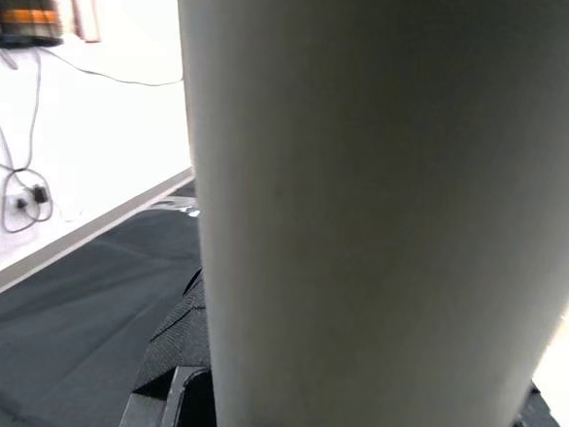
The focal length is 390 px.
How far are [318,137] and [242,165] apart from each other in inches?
0.40

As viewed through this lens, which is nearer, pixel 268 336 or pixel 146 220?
pixel 268 336

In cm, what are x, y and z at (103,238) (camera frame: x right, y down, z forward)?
(-22.0, 3.0, 46.7)

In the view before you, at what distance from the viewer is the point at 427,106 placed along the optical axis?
0.038m

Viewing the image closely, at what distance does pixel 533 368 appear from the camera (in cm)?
5.9

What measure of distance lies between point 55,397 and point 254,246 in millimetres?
311

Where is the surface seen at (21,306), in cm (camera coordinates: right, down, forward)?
(-24.9, 8.8, 36.4)

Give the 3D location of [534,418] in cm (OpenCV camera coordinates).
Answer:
(3.9, 3.2, 6.2)

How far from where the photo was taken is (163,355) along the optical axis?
0.069 metres

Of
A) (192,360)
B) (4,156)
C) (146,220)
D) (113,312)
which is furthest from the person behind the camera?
(4,156)

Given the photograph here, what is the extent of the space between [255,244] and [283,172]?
0.035ft

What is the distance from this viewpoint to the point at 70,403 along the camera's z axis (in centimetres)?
27.7

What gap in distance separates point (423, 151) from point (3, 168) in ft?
5.485

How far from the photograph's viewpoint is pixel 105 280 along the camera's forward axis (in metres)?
0.398

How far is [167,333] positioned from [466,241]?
5.6cm

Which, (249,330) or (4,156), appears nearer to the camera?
(249,330)

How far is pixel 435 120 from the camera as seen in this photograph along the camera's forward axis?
0.039m

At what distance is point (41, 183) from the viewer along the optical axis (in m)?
1.508

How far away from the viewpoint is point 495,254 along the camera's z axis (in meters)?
0.045

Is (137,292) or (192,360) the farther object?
(137,292)

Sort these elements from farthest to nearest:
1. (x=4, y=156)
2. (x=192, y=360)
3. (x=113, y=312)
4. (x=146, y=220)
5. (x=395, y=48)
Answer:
(x=4, y=156), (x=146, y=220), (x=113, y=312), (x=192, y=360), (x=395, y=48)

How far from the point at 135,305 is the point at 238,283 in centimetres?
35.0

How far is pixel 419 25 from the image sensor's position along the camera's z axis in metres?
0.036
